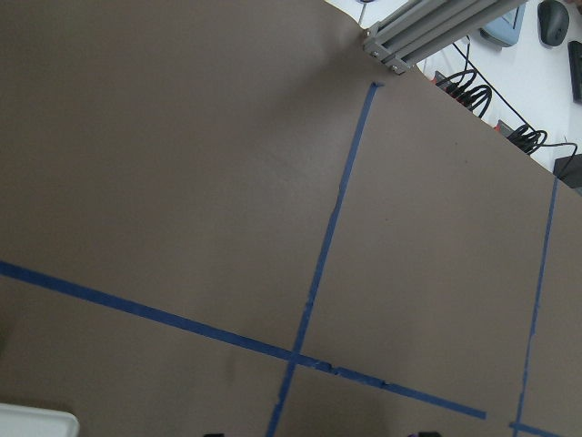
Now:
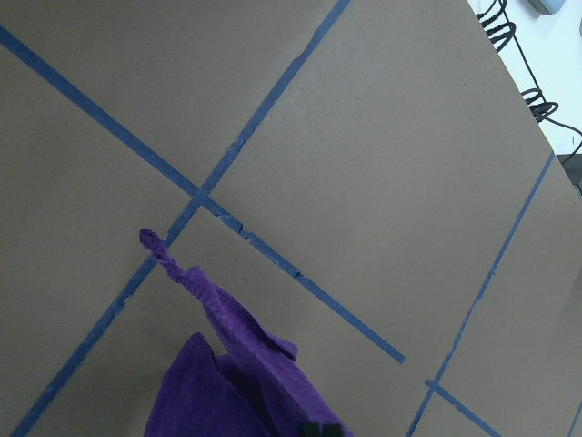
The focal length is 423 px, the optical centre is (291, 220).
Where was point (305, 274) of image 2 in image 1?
[388, 381]
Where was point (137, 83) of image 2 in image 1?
[226, 292]
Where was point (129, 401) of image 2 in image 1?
out of view
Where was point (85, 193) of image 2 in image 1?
[213, 395]
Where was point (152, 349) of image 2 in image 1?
out of view
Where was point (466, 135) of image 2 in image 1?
[480, 203]
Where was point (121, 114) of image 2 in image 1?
[221, 322]
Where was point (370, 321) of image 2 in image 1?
[450, 395]
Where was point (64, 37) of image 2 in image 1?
[167, 285]
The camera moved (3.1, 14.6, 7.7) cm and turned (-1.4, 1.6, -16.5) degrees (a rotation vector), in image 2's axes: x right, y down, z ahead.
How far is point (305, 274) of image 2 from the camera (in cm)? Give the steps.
Match in image 1: (388, 381)
Lens distortion: small
Without the rotation = (388, 381) rotated by (1.4, -1.6, 16.5) degrees = (328, 388)
Disparity in y = 388 − 274 = 114 px
Pixels from centre = 388 − 220 = 168 px
Depth = (focal length × move down − pixels from centre × move ahead) ÷ disparity = (423 × 14.6 − 168 × 7.7) ÷ 114 = (6175.8 − 1293.6) ÷ 114 = 4882.2 ÷ 114 = 42.8 cm
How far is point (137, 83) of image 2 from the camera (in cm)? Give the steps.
Match in image 1: (226, 292)
Lens distortion: small
Without the rotation = (226, 292) rotated by (1.4, -1.6, 16.5) degrees = (198, 259)
Disparity in y = 259 − 83 = 176 px
Pixels from centre = 259 − 220 = 39 px
Depth = (focal length × move down − pixels from centre × move ahead) ÷ disparity = (423 × 14.6 − 39 × 7.7) ÷ 176 = (6175.8 − 300.3) ÷ 176 = 5875.5 ÷ 176 = 33.4 cm
